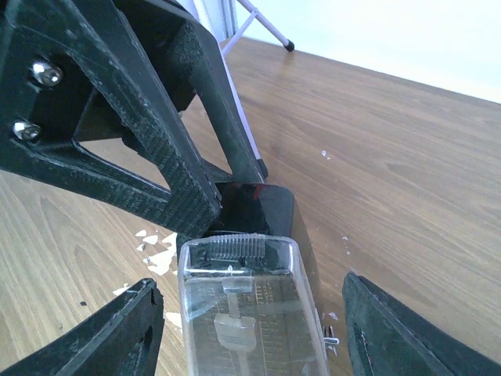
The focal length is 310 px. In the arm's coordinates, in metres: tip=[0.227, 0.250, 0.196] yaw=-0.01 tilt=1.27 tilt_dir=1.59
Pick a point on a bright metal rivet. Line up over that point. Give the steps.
Bright metal rivet: at (48, 74)
Spot straight below the gripper: (253, 294)
Error right in the image ~ -0.052 m
Error up in the image ~ 0.038 m
Image right, in the arm's axes = (cos(yaw), sin(yaw)) = (cos(-0.01), sin(-0.01)) = (1.000, -0.010)
Image up, in the arm's axes = (-sin(yaw), cos(yaw)) = (0.010, 1.000)
Move = error right * image right + error up * image up = -0.052 * (1.000, -0.010) + 0.038 * (0.010, 1.000) = (-0.052, 0.039) m
Target = tip + move = (0.227, 0.250) + (-0.052, 0.039) = (0.175, 0.289) m
Length of the move = sqrt((-0.052)**2 + 0.039**2) = 0.065 m
Already lined up (within 0.02 m)? 0.065 >= 0.02, so no
